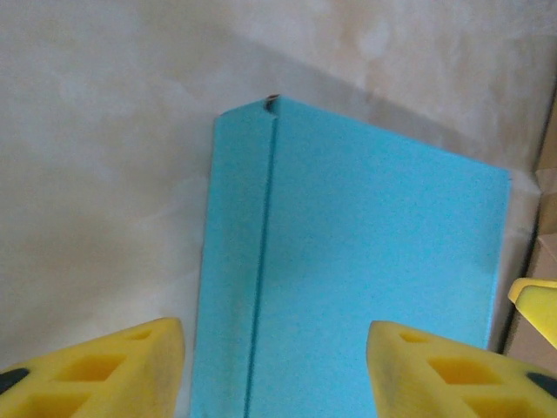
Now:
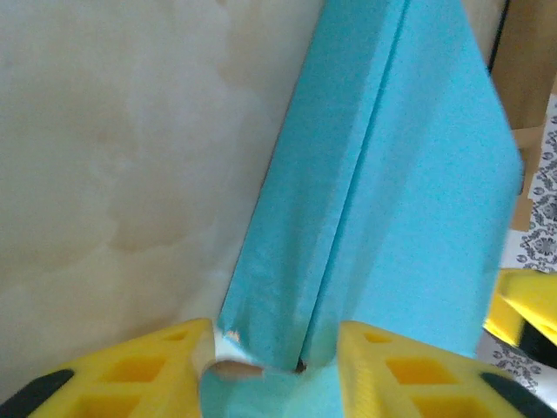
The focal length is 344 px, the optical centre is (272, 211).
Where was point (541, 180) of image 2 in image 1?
out of view
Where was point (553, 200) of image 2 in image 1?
out of view
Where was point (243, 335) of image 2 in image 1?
moved
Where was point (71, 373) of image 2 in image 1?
on the gripper
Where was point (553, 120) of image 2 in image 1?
out of view
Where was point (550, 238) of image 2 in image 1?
out of view
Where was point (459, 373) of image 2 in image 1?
on the gripper
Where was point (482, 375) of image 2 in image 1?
on the gripper
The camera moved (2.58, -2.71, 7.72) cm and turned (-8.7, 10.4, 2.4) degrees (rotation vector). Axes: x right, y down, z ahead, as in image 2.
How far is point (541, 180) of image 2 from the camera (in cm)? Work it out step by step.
Match in image 1: out of view, so can't triangulate
Depth by eye: about 57.0 cm
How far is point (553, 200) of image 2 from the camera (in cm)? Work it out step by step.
Match in image 1: out of view, so can't triangulate
Depth by eye: about 56.0 cm
